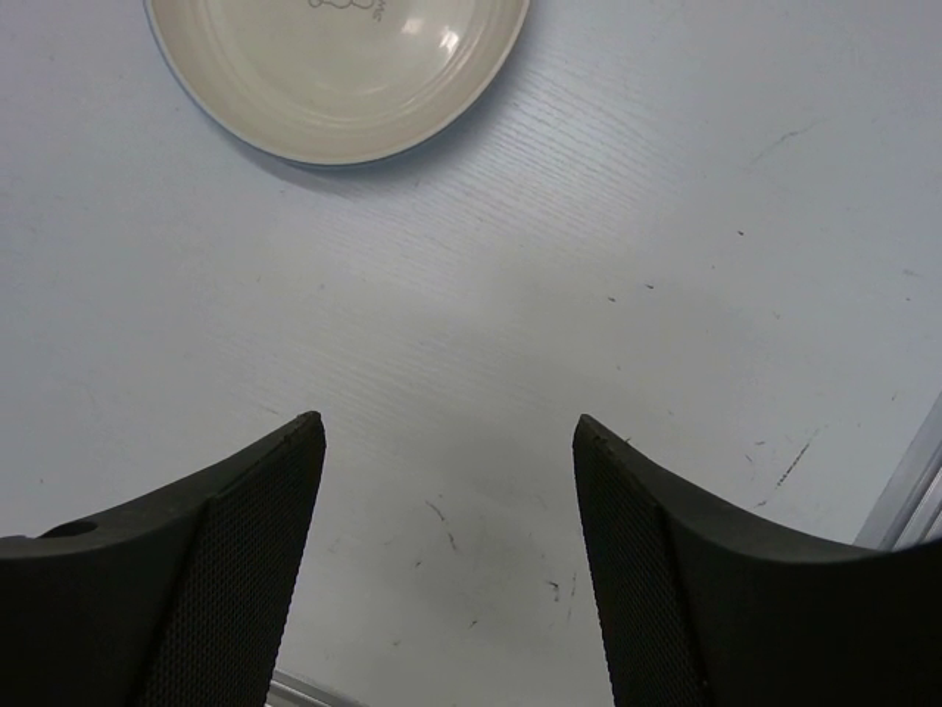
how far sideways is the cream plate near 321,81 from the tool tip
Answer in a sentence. Lining my fingers up with the cream plate near 321,81 takes a sideways move of 8 cm to the left.
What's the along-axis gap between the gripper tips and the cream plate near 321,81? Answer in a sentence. The forward distance from the fingertips along the gripper's axis to the cream plate near 321,81 is 24 cm.
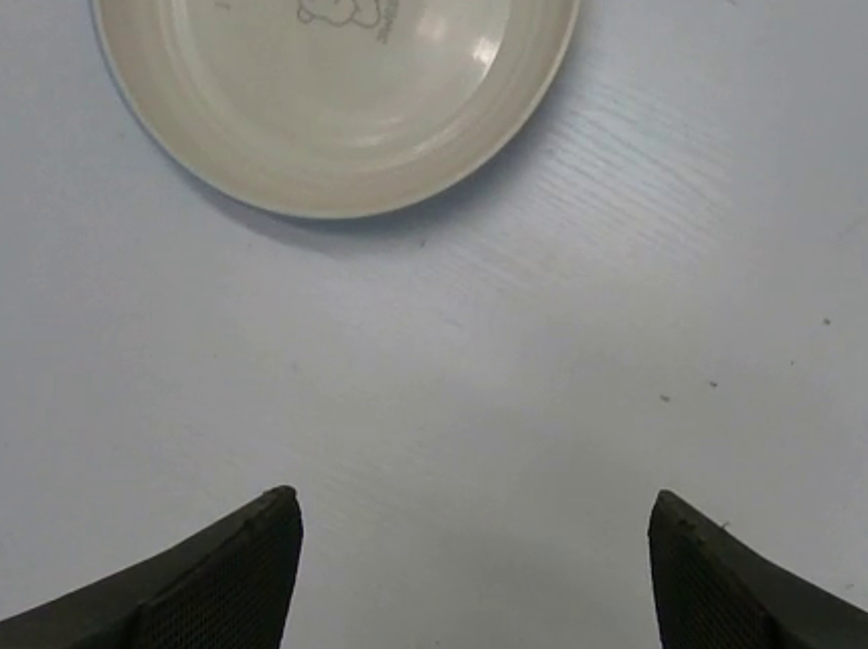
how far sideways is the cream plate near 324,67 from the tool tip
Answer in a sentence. Lining my fingers up with the cream plate near 324,67 takes a sideways move of 7 cm to the left.
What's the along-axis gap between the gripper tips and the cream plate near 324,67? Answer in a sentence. The forward distance from the fingertips along the gripper's axis to the cream plate near 324,67 is 25 cm.
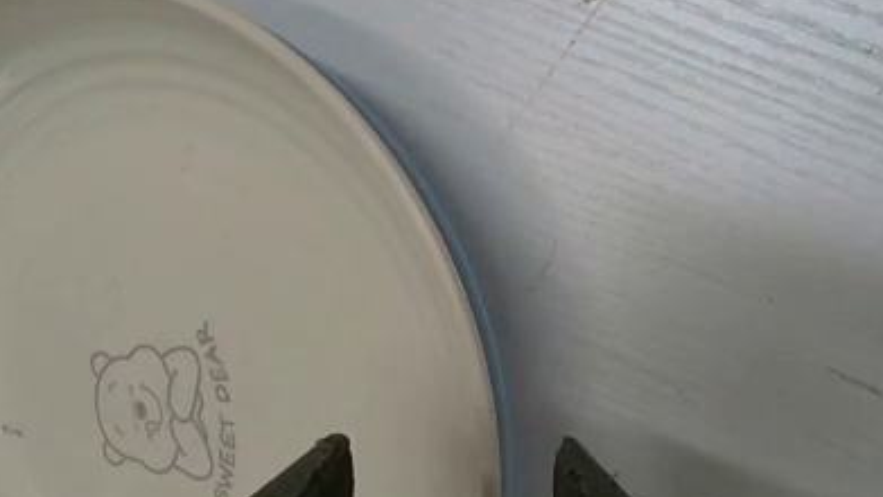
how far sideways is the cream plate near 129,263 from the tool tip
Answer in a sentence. Lining my fingers up with the cream plate near 129,263 takes a sideways move of 9 cm to the left.
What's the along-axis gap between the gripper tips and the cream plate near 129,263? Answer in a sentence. The forward distance from the fingertips along the gripper's axis to the cream plate near 129,263 is 8 cm.
